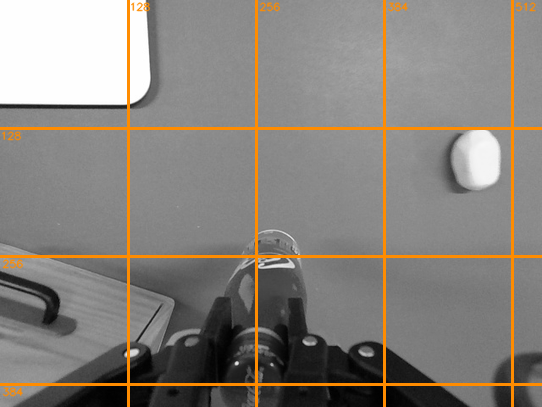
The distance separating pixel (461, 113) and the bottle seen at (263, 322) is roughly 0.43 metres.
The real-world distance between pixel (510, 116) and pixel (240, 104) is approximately 0.37 metres.
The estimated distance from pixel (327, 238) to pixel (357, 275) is 0.07 metres.
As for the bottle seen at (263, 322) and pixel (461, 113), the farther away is pixel (461, 113).
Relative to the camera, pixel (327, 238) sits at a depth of 0.46 metres.
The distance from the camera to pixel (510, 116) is 0.45 metres.
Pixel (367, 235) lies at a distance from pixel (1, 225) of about 0.50 metres.
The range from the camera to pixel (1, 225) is 0.43 metres.
